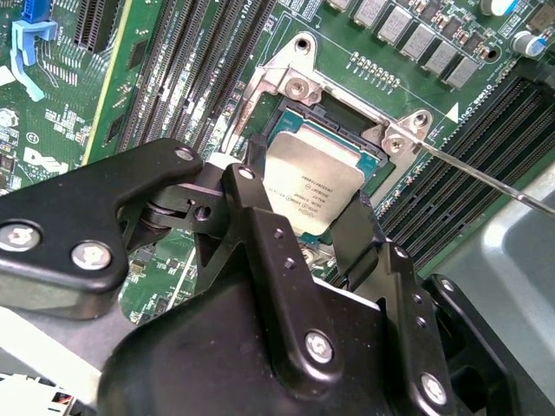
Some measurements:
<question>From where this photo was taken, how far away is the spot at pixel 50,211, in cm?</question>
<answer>6.5 centimeters.</answer>
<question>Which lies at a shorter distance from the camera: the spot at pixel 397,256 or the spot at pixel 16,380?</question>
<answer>The spot at pixel 397,256.</answer>
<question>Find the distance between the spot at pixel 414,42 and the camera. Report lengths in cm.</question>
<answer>11.7 centimeters.</answer>
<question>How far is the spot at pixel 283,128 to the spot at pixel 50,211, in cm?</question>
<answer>9.0 centimeters.</answer>
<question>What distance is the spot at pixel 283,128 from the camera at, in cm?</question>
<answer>13.5 centimeters.</answer>
